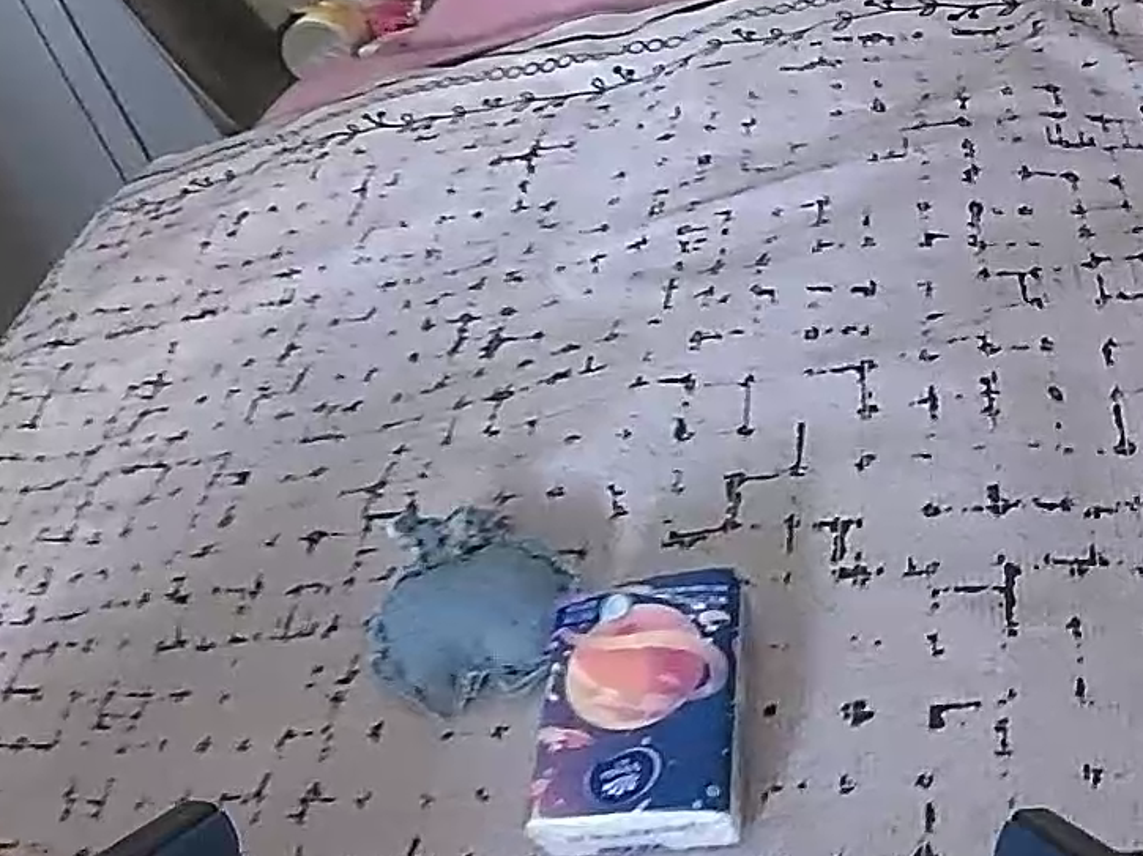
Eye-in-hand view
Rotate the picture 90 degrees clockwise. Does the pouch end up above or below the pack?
Above

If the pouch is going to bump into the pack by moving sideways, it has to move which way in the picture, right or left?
Right

